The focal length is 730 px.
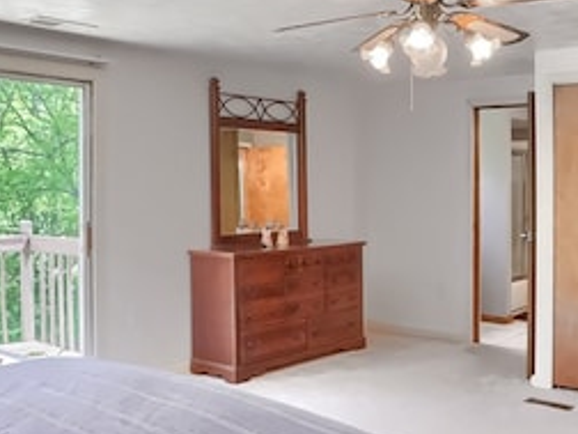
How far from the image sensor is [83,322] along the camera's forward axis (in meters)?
4.84

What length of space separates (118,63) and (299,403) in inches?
102

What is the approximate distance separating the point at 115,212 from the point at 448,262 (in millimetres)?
3257

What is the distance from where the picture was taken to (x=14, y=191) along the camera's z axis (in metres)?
4.52

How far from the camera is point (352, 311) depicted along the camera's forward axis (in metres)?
6.27

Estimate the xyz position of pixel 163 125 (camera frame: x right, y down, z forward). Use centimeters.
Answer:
(-93, -68, 530)

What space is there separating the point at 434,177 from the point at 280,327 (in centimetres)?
226

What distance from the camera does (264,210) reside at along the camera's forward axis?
20.3ft

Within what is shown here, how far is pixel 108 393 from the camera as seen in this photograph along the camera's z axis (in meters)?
2.19

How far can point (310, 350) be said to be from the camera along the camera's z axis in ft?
19.2

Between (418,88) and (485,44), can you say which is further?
(418,88)

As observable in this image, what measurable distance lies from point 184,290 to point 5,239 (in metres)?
1.45

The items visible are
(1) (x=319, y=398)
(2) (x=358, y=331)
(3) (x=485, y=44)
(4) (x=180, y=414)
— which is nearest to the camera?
(4) (x=180, y=414)

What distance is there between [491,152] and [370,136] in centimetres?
144

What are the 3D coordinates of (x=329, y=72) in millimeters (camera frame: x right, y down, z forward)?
(341, -1287, 6416)

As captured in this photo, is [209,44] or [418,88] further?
[418,88]

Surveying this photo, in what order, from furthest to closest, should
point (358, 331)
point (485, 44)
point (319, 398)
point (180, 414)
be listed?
point (358, 331), point (319, 398), point (485, 44), point (180, 414)

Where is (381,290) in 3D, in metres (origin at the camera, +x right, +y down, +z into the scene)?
(0.89, 0.70, 7.32)

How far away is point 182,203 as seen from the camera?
546 centimetres

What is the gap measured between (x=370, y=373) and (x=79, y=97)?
2910mm

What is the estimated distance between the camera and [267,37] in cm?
469

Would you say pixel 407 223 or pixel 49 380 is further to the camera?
pixel 407 223

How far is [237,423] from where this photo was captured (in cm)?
195
